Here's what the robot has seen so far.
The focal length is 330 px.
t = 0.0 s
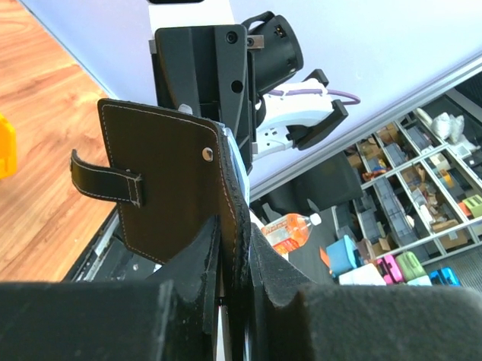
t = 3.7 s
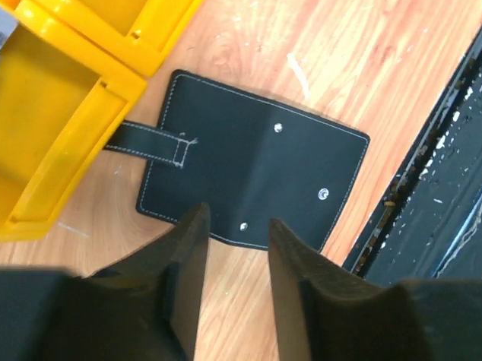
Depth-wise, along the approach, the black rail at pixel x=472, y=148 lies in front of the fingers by 5 inches.
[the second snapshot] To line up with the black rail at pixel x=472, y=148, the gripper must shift right.
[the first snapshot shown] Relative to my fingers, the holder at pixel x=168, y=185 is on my left.
